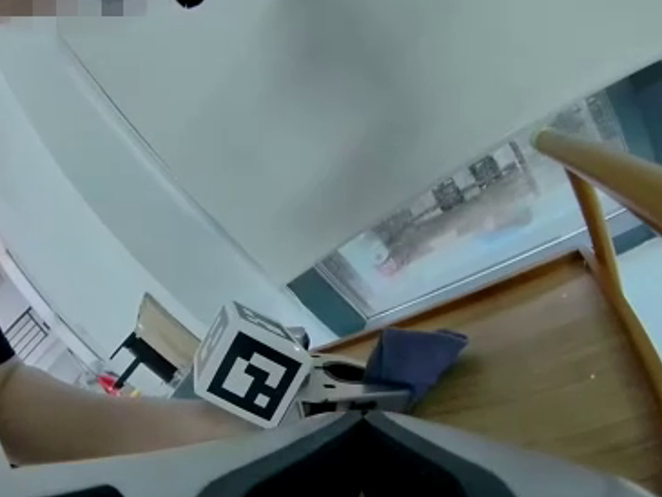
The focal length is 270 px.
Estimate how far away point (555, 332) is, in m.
0.222
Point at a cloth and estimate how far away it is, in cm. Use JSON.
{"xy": [412, 360], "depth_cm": 26.7}
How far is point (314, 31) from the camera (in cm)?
34.7
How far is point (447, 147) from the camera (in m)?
0.408
